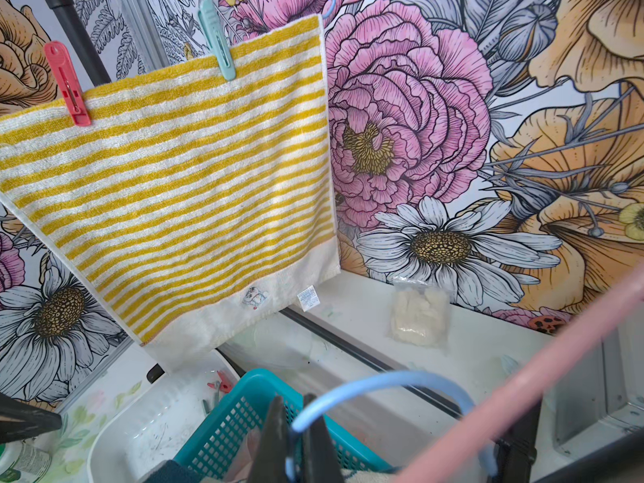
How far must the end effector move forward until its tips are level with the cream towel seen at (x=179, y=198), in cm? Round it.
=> 24 cm
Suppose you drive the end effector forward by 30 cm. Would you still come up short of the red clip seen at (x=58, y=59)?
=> No
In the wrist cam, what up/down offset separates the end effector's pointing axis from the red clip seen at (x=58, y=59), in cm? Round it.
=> 12 cm up
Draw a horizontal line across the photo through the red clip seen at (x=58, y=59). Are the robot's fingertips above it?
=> No
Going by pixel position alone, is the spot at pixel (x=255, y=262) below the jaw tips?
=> No
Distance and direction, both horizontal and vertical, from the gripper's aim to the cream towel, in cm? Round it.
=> 13 cm to the left, 0 cm up
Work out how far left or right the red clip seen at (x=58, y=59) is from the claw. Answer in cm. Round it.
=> 18 cm to the left
